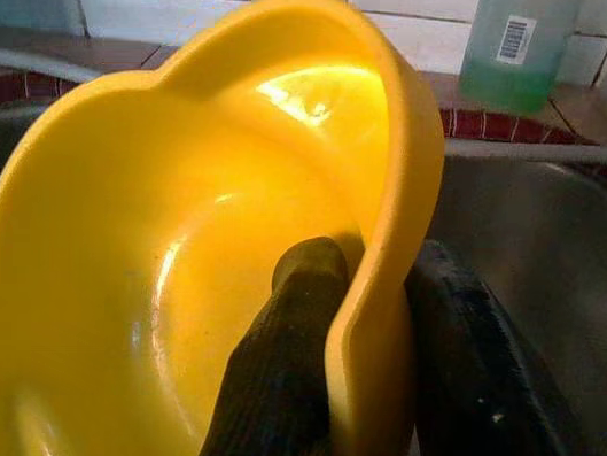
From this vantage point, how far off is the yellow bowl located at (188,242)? Its depth is about 13.9 cm.
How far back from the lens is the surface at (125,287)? Depth: 14.0 cm.
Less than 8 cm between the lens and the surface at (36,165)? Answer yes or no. No.
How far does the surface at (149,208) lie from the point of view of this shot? 13.4 cm, roughly.
